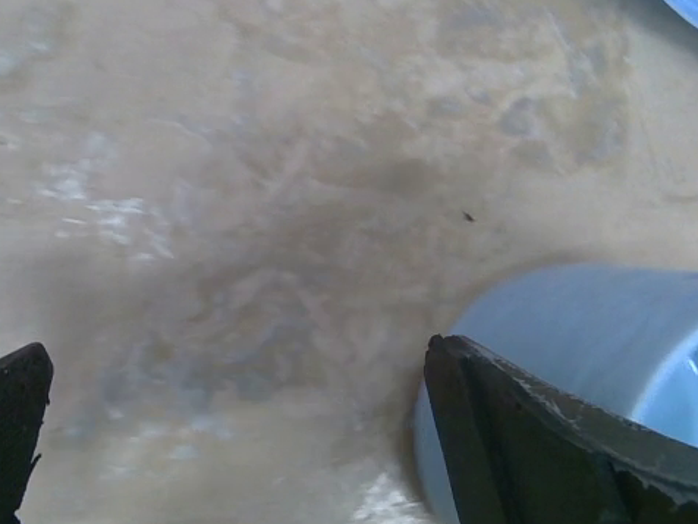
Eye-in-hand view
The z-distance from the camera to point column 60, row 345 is 18.0 cm.
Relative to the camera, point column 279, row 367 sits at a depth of 19.8 cm.
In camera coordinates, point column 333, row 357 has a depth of 20.2 cm.
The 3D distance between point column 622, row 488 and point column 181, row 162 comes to 15.1 cm.
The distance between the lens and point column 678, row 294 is 14.6 cm.
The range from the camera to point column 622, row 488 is 7.8 cm.
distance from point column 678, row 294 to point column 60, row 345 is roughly 16.2 cm
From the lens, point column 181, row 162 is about 19.0 cm away.
